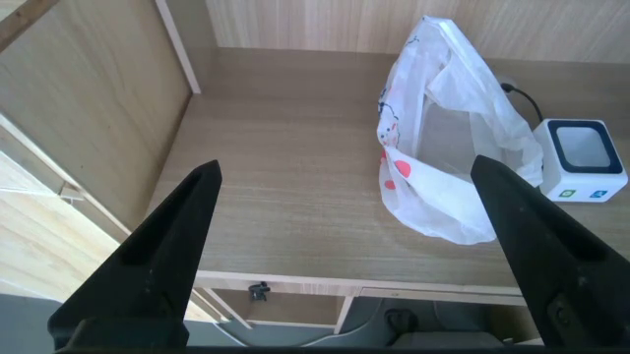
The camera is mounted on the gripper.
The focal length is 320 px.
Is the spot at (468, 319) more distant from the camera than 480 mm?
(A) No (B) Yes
(B) Yes

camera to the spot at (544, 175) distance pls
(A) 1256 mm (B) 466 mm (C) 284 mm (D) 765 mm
(B) 466 mm

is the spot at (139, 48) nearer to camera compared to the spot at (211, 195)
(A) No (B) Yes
(A) No

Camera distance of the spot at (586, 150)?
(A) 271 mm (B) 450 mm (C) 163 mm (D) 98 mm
(B) 450 mm

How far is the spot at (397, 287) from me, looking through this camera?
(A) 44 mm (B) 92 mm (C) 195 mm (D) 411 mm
(D) 411 mm

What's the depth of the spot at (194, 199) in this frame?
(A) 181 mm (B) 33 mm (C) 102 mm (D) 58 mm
(C) 102 mm

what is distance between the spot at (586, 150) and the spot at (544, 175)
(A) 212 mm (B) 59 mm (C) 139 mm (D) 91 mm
(B) 59 mm

